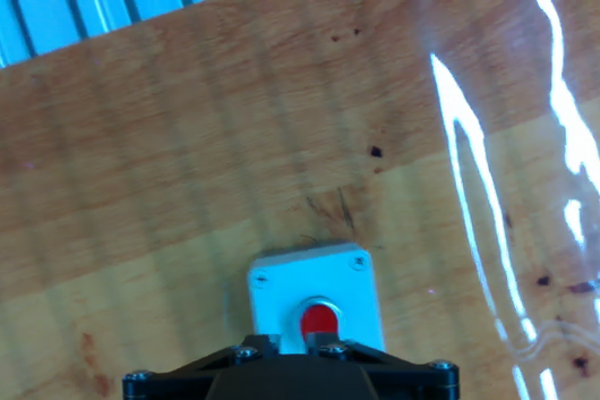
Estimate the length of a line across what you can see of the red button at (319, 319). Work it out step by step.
Physical span ≈ 2.2 cm
Endpoints: (300, 323), (336, 317)
Apparent span = √((336 − 300)² + (323 − 317)²) = 36 px
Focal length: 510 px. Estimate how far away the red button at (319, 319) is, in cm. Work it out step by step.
Distance from the camera = focal length × physical span ÷ apparent span = 510 × 2.2 ÷ 36 = 31.2 cm
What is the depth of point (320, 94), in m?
0.387
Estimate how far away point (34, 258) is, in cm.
37.9
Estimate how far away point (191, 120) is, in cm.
38.3
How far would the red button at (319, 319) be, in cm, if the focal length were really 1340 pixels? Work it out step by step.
Distance from the camera = focal length × physical span ÷ apparent span = 1340 × 2.2 ÷ 36 = 81.9 cm
